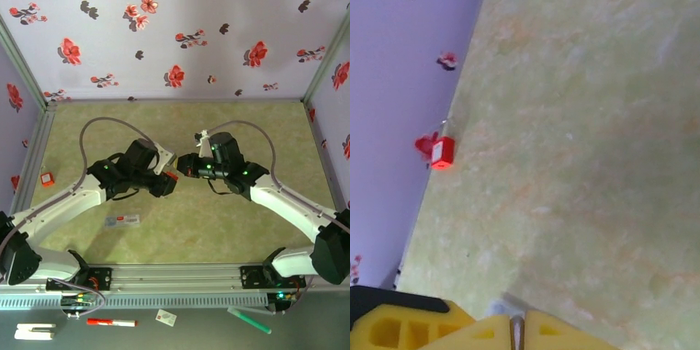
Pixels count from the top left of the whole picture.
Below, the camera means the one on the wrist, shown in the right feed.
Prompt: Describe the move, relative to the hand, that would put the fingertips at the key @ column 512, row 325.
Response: 0.001 m left / 0.009 m up / 0.007 m back

